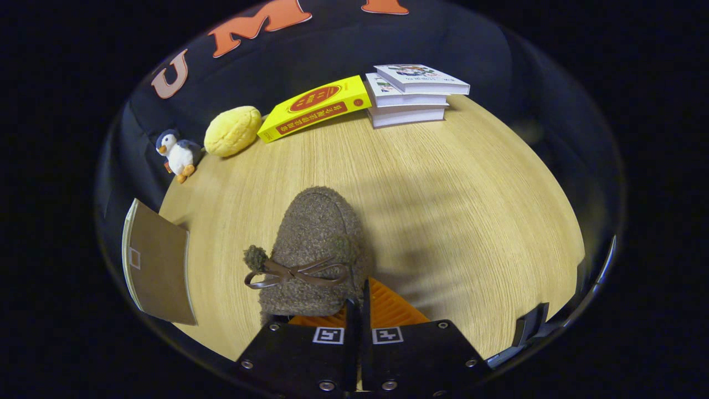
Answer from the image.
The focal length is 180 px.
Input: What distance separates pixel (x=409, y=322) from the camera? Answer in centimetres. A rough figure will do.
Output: It's 8 centimetres away.
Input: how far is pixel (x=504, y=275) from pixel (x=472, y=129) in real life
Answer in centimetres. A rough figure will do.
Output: About 30 centimetres apart.
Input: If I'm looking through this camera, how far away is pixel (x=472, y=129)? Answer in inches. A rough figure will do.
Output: Approximately 11 inches.
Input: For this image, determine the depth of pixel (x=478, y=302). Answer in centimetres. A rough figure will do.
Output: I'd estimate 14 centimetres.
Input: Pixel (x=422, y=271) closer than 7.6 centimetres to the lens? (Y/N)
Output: N
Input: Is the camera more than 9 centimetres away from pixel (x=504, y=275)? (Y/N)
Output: Y
